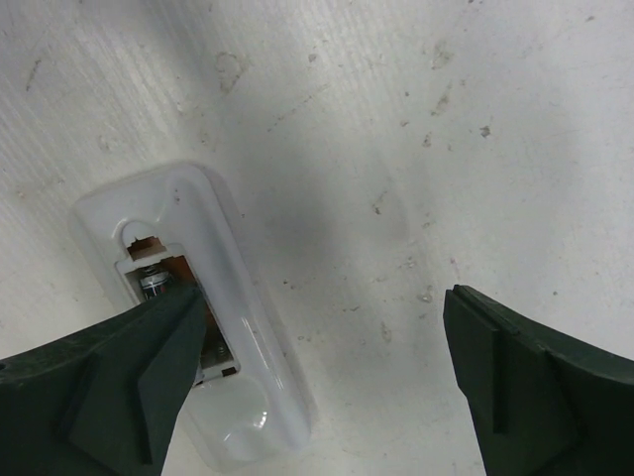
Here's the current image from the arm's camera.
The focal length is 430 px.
(1) Is the point at [278, 206] further away from the camera than the point at [404, 456]?
Solution: no
(2) Is the point at [596, 91] further away from the camera than the point at [84, 448]?
Solution: yes
(3) Depth estimate for the point at [489, 183], please. A rough figure will do.
Solution: 166 mm
(4) Let me know the depth of the point at [298, 136]. A rough figure will do.
Solution: 155 mm
